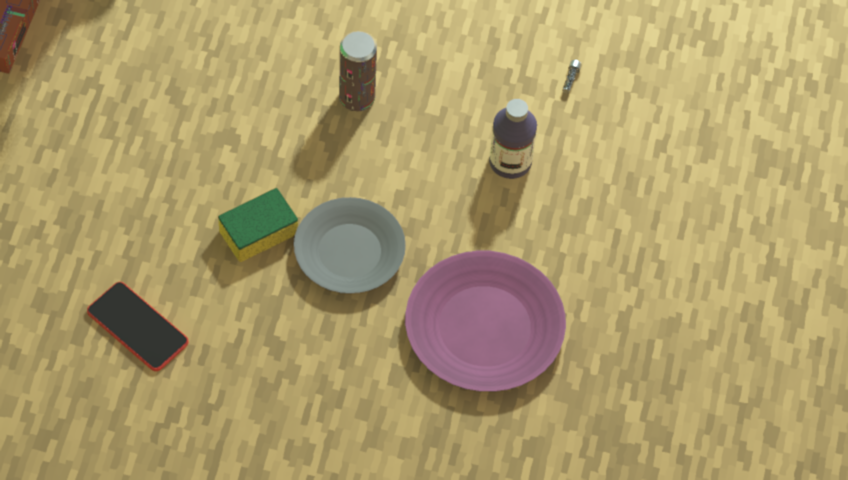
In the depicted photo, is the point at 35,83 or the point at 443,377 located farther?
the point at 35,83

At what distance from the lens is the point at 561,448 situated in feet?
10.541

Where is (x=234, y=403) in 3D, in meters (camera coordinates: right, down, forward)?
(-0.256, 0.221, 3.229)

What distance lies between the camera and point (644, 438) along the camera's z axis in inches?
126.99

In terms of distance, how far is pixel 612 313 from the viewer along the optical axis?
332.4 cm

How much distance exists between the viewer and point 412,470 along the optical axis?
10.458 feet

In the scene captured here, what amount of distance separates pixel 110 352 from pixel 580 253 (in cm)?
67.2

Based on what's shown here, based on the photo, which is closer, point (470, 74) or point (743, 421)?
point (743, 421)

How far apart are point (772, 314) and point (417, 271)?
0.499m

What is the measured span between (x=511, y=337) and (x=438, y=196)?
25.0 cm

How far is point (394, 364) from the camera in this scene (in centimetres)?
326.9

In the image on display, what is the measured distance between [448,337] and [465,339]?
0.024m

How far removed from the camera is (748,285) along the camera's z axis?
335.5 centimetres

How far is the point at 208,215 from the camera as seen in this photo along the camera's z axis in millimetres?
3380

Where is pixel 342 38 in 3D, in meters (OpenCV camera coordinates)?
(-0.116, -0.286, 3.387)

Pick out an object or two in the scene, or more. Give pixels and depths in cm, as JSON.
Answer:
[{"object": "can", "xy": [357, 71], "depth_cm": 338.9}, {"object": "plate", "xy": [349, 245], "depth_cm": 335.9}]

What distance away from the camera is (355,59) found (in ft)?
11.049
